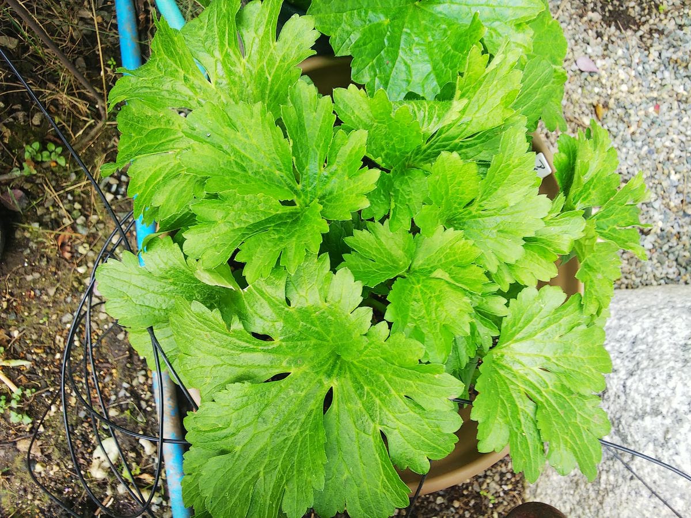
### Depth check: which is nearer the camera, the beige plastic pot at x=469, y=429 or the green leafy plant at x=40, y=157?
A: the beige plastic pot
B: the green leafy plant
A

### What's the end-to-end length of the beige plastic pot at x=469, y=429?
A: 21.5 centimeters
B: 32.8 centimeters
B

### Compute the norm of the vector from the green leafy plant at x=40, y=157 to the beige plastic pot at x=469, y=429.
A: 47.3 centimeters
B: 139.8 centimeters
C: 81.3 centimeters
D: 240.5 centimeters
A

